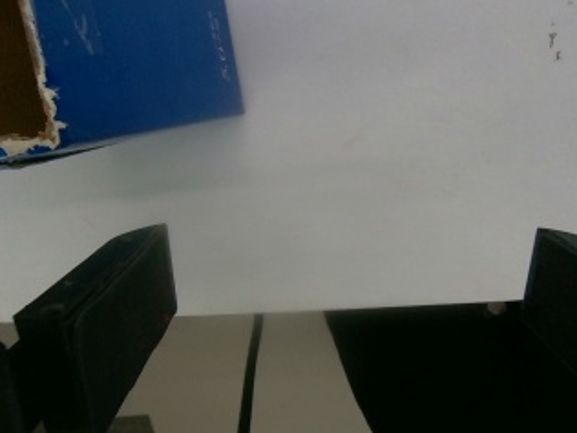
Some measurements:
Q: In this image, which is closer: the box at (139, 61) or the surface at (349, 211)?
A: Of the surface at (349, 211) and the box at (139, 61), the one nearer the lens is the box at (139, 61).
Q: For the log: distance between the box at (139, 61) and the surface at (349, 211)?
A: The actual distance between the box at (139, 61) and the surface at (349, 211) is close to 16.3 cm.
Q: What's the depth to the surface at (278, 19)?
A: The distance between the lens and the surface at (278, 19) is 22.9 cm.
Q: Along the viewing direction, how far away is the surface at (501, 295)?
A: The surface at (501, 295) appears at a camera distance of 26.1 cm.
Q: Which is nearest the camera out of the surface at (417, 258) and the surface at (311, 375)?
A: For the surface at (417, 258) versus the surface at (311, 375), closer to the camera is the surface at (417, 258).
Q: Let me know the depth of the surface at (243, 337).
A: Along the camera's viewing axis, the surface at (243, 337) is 115.6 cm out.
Q: Please report the distance between the lens and the surface at (444, 234).
A: Along the camera's viewing axis, the surface at (444, 234) is 25.3 cm out.
Q: Please estimate how far the surface at (311, 375) lies from the surface at (243, 337).
A: As the crow flies, the surface at (311, 375) to the surface at (243, 337) is 22.6 cm.
